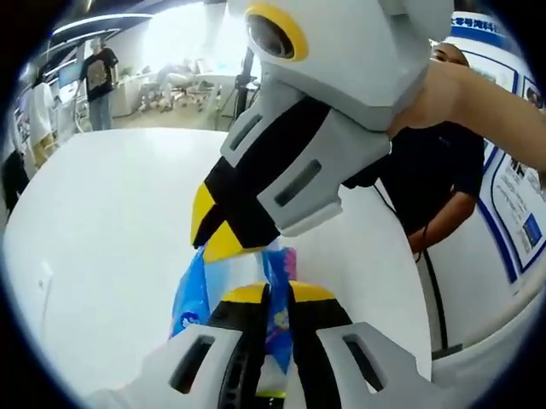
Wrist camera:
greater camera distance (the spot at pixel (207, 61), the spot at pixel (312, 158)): the spot at pixel (207, 61)
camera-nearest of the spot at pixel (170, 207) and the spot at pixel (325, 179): the spot at pixel (325, 179)
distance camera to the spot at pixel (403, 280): 19.7 cm
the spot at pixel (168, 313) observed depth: 12.9 cm
